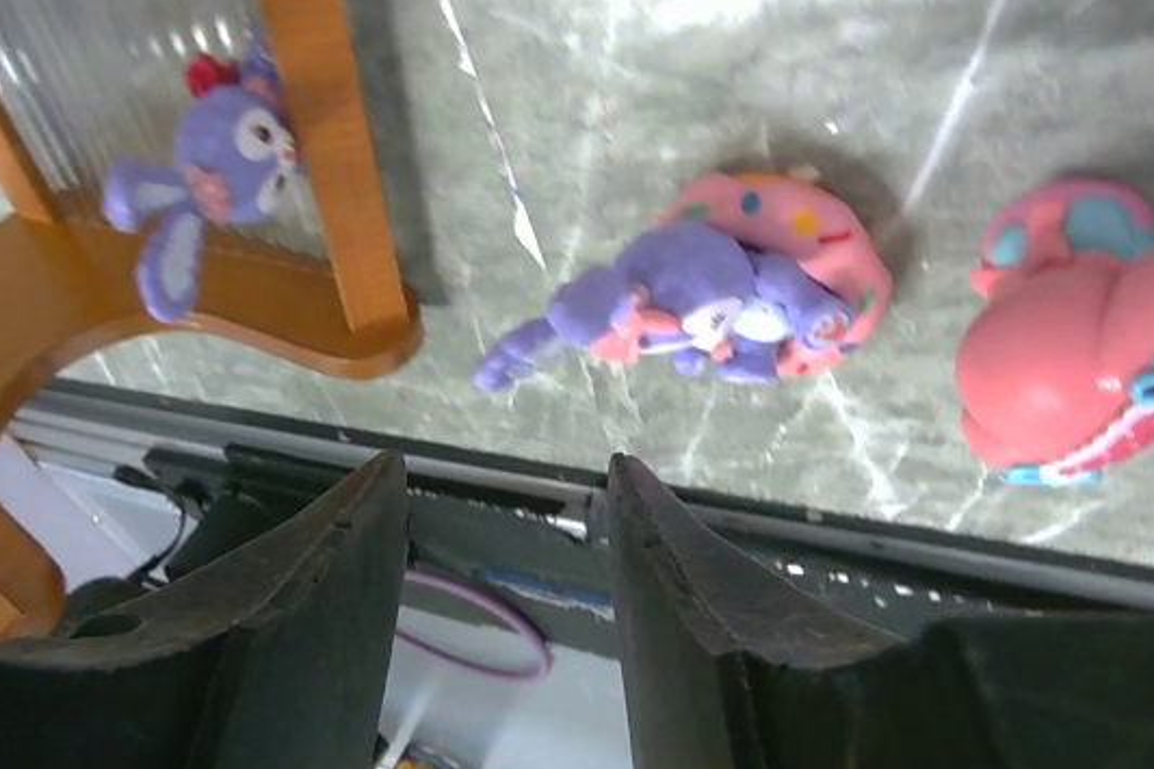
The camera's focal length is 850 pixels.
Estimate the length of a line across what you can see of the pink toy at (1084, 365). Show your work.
True size ≈ 6.3 cm
Edges: (1084, 180), (1084, 481)
Apparent size = 481 − 180 = 301 px
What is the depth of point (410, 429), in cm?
38.3
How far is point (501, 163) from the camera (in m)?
0.248
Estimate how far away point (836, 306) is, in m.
0.199
